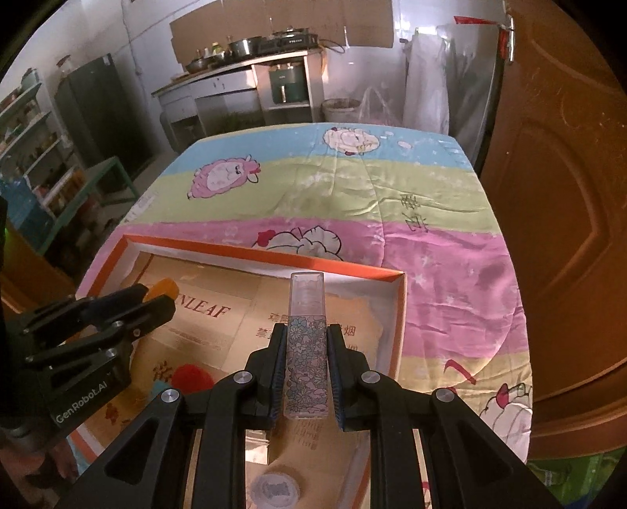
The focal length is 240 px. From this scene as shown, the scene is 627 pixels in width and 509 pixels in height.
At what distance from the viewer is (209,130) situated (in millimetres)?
1511

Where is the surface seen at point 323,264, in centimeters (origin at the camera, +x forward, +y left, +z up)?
(16.7, -1.0, 0.3)

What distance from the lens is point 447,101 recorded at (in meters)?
0.809

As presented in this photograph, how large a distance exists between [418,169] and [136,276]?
0.369 m

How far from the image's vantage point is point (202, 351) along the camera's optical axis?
164mm

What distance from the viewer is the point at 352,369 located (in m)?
0.081

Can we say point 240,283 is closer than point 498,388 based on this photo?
No

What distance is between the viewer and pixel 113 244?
272mm

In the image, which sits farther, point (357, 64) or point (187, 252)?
point (357, 64)

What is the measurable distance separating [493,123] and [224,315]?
106.3 cm

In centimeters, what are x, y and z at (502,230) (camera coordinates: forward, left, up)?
(57.2, -60.5, 11.8)

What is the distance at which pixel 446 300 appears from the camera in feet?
0.552

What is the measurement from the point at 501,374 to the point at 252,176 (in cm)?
34.7

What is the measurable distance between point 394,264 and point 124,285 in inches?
11.33

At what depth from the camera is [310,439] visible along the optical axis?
123 millimetres

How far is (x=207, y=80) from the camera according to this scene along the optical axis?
1.104m

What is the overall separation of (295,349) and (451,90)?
151.7cm

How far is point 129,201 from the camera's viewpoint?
54.57 inches

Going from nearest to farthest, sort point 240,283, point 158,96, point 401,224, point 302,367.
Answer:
point 302,367, point 240,283, point 401,224, point 158,96

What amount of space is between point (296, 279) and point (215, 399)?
87mm

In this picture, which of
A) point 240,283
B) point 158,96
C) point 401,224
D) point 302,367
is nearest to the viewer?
point 302,367

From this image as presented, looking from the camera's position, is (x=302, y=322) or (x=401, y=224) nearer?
(x=302, y=322)

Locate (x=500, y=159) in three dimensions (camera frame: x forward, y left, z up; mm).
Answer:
(561, -644, 365)
